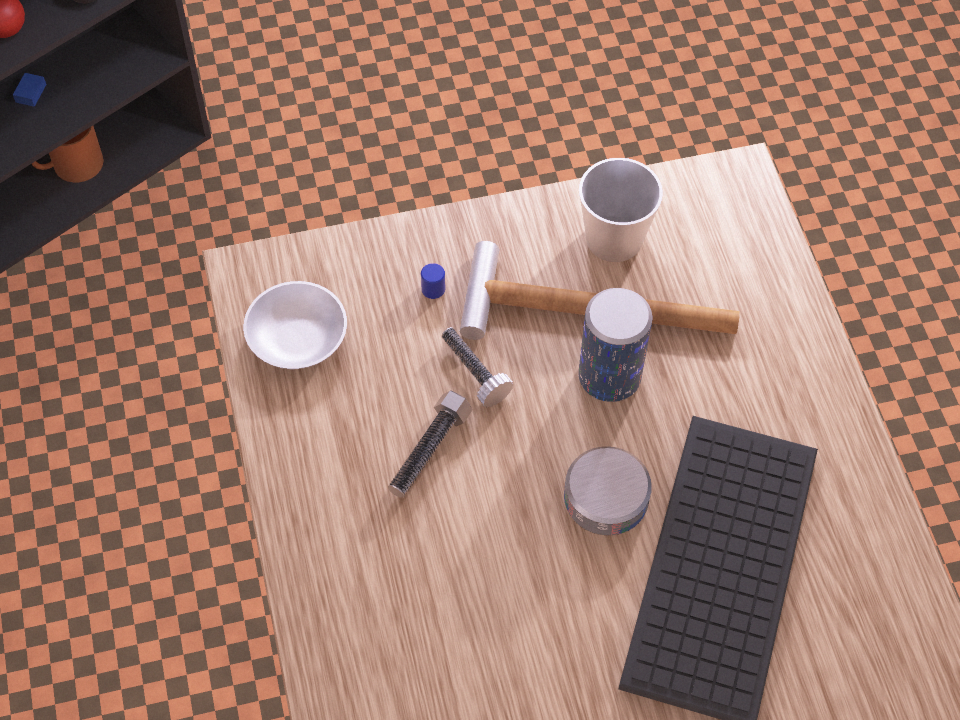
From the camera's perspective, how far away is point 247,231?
2.89 m

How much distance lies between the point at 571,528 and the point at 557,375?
176mm

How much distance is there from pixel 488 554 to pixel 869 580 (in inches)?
14.64

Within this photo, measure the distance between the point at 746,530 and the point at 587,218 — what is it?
37.2 centimetres

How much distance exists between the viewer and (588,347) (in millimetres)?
1603

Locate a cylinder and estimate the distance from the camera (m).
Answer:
(433,281), 1.706 m

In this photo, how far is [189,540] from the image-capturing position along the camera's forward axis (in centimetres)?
258.0

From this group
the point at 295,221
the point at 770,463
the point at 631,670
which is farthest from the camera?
the point at 295,221

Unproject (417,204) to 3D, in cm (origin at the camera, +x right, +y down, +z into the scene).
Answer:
(-11.3, -28.2, 292.5)

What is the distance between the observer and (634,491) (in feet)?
5.18

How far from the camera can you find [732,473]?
5.280 feet

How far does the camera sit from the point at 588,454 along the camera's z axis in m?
1.60

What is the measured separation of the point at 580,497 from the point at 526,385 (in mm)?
158

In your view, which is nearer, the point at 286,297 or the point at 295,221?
the point at 286,297

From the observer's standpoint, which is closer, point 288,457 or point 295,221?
point 288,457

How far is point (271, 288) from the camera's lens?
67.17 inches

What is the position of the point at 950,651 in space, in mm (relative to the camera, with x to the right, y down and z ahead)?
(447, 277, 1533)

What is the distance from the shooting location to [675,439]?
164.8cm
